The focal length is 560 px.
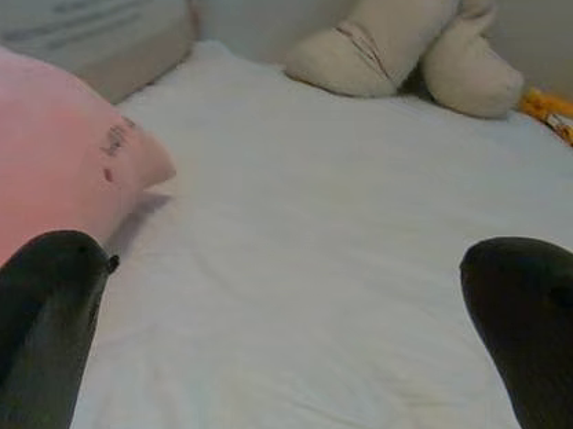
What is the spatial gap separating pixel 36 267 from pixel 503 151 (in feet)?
3.115

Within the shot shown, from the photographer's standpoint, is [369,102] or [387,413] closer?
[387,413]

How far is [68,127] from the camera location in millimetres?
379

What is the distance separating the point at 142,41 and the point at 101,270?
83.6 centimetres

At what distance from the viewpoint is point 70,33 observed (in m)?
0.674

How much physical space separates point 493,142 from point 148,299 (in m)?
0.745

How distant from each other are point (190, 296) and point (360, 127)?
1.781 feet

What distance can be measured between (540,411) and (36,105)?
1.233 ft

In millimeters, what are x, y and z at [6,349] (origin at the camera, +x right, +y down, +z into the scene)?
(-33, 16, 62)

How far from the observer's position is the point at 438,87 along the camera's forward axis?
3.643 feet

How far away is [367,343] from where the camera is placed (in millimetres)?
428

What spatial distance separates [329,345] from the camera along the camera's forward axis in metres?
0.414

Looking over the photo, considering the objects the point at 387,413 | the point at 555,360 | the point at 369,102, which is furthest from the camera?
the point at 369,102

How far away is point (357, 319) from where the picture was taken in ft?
1.481

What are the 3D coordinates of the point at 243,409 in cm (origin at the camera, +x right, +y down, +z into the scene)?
(-2.7, 12.0, 34.1)

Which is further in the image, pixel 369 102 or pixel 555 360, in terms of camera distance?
pixel 369 102

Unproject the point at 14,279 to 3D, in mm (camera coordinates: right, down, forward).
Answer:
(-38, 9, 75)

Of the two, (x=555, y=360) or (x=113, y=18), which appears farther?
(x=113, y=18)

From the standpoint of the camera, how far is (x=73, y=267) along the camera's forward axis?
0.085 metres

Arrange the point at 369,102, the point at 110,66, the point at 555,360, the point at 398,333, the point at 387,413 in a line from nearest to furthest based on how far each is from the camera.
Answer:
the point at 555,360, the point at 387,413, the point at 398,333, the point at 110,66, the point at 369,102

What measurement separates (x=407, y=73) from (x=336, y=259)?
697 millimetres

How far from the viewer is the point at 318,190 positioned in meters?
0.657

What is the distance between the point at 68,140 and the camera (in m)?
0.369
